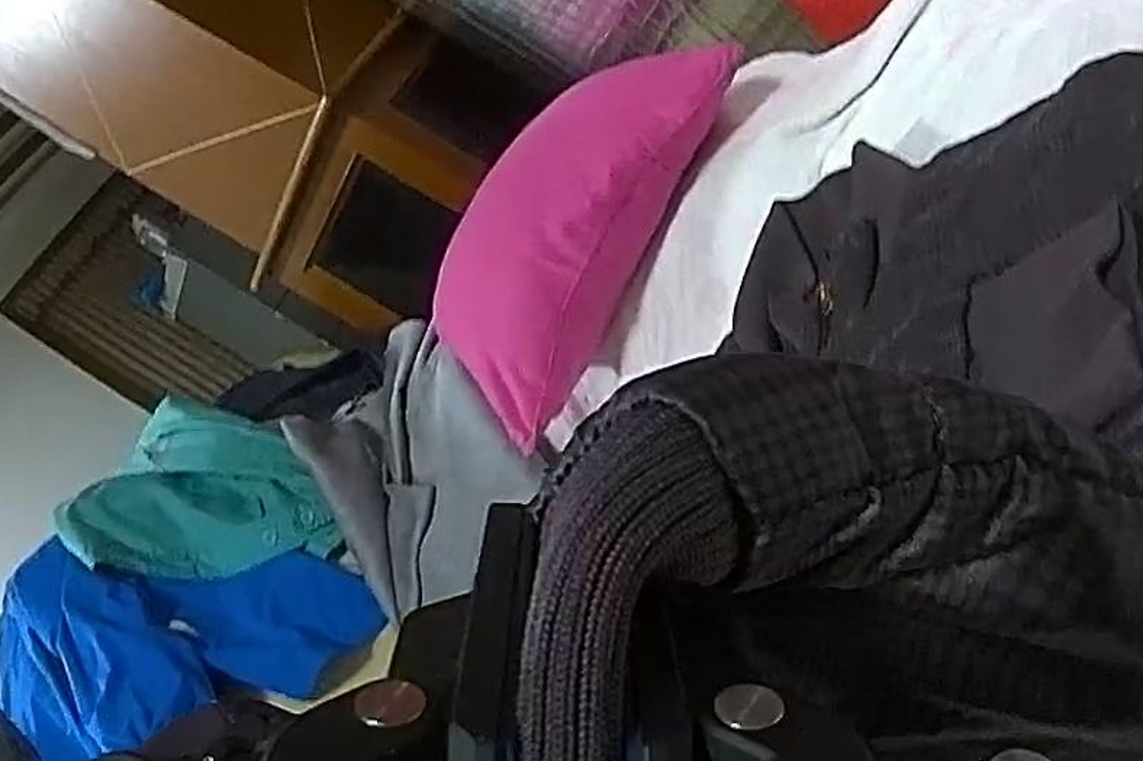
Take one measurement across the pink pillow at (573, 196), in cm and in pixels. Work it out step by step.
Actual size: about 33.5 cm
Edges: (476, 383), (647, 56)
Apparent size = sqrt((647 - 476)^2 + (383 - 56)^2) = 369 px
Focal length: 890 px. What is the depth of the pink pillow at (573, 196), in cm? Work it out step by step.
Distance = focal length * actual size / apparent size = 890 * 33.5 / 369 = 80.8 cm
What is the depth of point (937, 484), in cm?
11.2
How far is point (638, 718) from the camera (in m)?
0.08
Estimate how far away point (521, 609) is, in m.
0.10
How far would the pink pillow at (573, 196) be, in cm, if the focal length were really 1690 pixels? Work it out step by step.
Distance = focal length * actual size / apparent size = 1690 * 33.5 / 369 = 153.4 cm
